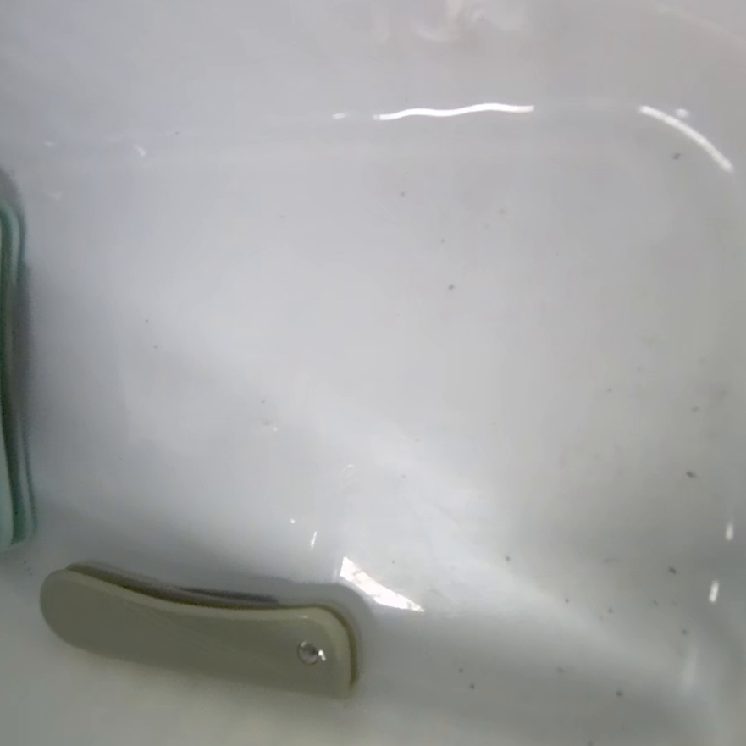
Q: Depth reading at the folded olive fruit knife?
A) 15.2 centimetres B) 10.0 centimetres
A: A
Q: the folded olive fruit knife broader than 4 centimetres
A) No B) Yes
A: A
